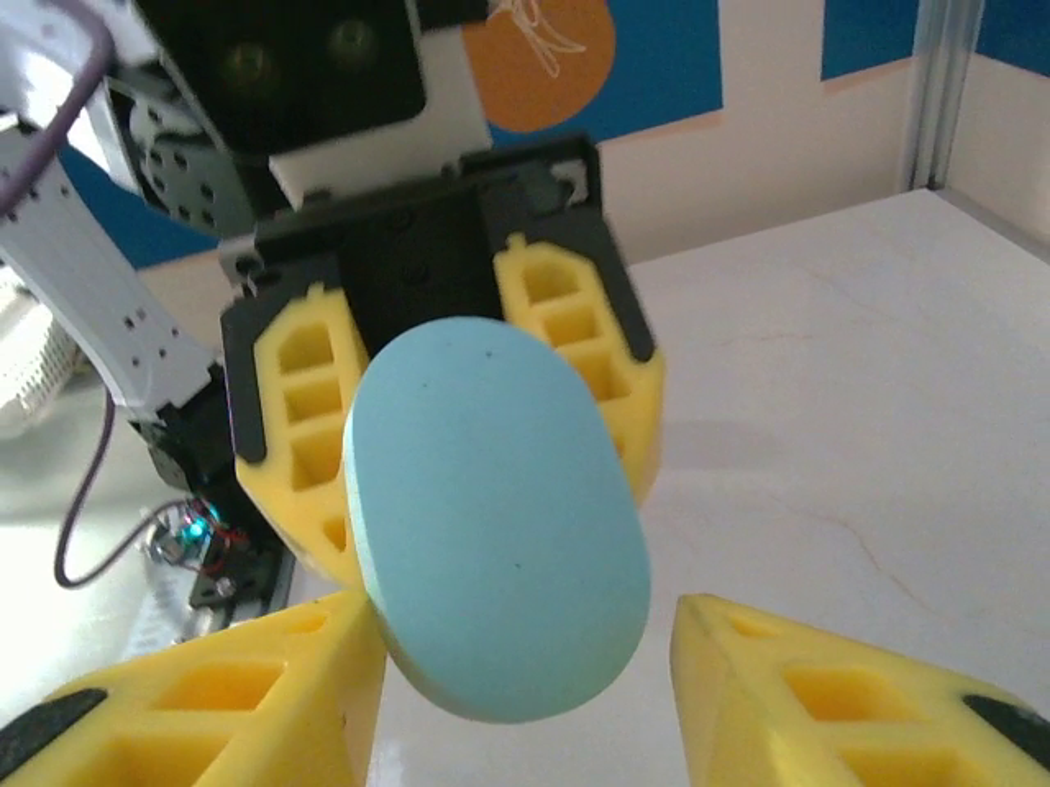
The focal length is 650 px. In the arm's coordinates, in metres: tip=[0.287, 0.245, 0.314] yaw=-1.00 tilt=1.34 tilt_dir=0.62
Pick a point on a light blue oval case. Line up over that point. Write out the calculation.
Light blue oval case: pixel (494, 515)
Where the gripper would land: (530, 624)
Error right in the picture ≈ -0.001 m
Error up in the picture ≈ 0.006 m
Picture right, in the arm's axes = (cos(yaw), sin(yaw)) = (cos(-1.00), sin(-1.00)) = (0.540, -0.841)
Picture up, in the arm's axes = (-sin(yaw), cos(yaw)) = (0.841, 0.540)
Move = error right × picture right + error up × picture up = -0.001 × (0.540, -0.841) + 0.006 × (0.841, 0.540) = (0.005, 0.004) m
Goal = tip + move = (0.287, 0.245) + (0.005, 0.004) = (0.292, 0.249) m
Length of the move = √(0.005² + 0.004²) = 0.006 m
Lined up before the move (within 0.02 m)? 0.006 < 0.02, so yes
